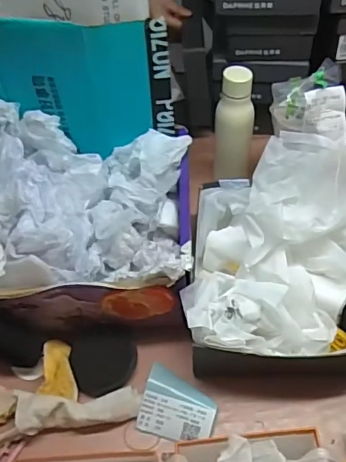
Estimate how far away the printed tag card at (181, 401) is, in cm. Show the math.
Opposite edges: (143, 394), (216, 416)
Real size ≈ 10.2 cm
Apparent size = √((216 - 143)² + (416 - 394)²) = 76 px
Focal length ≈ 490 px
Depth = focal length × real size / apparent size = 490 × 10.2 / 76 = 65.8 cm
